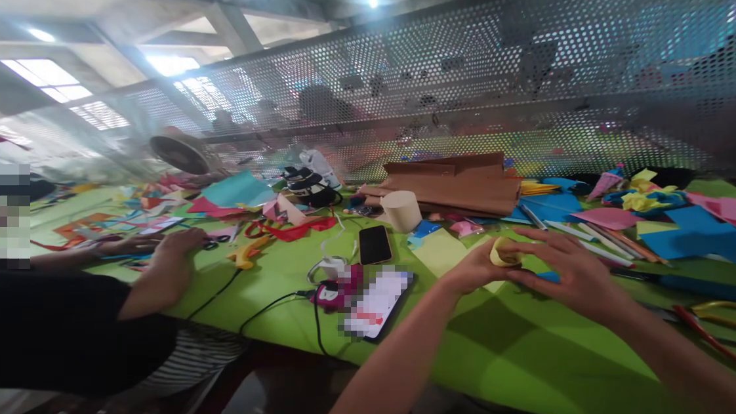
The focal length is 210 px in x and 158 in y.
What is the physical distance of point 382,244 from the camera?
498 millimetres

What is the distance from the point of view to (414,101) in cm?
569.5

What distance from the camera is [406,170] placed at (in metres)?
0.681

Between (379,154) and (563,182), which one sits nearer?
(563,182)

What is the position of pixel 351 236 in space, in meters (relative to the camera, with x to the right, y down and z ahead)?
(-0.040, 0.104, 0.581)

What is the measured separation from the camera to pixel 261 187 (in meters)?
1.033

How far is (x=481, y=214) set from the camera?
1.481 ft

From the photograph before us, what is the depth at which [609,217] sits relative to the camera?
341 mm

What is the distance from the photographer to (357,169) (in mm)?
959

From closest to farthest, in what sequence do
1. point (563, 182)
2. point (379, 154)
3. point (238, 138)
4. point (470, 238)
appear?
point (470, 238)
point (563, 182)
point (238, 138)
point (379, 154)

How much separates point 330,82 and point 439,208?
12.816 ft

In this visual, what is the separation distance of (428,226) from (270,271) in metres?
0.404

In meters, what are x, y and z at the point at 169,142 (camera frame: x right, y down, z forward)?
(-0.636, -0.282, 0.892)

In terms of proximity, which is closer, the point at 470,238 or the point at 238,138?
the point at 470,238

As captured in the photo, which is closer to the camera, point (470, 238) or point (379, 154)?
point (470, 238)

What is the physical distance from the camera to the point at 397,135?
149.8 centimetres

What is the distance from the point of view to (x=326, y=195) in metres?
0.782

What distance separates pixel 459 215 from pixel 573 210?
0.898ft

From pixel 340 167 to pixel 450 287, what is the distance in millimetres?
795

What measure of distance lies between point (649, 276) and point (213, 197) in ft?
4.065

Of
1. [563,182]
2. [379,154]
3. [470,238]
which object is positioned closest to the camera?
[470,238]

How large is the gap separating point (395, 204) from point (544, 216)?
1.234 ft

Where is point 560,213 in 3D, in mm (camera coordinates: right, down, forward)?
(459, 18, 408)
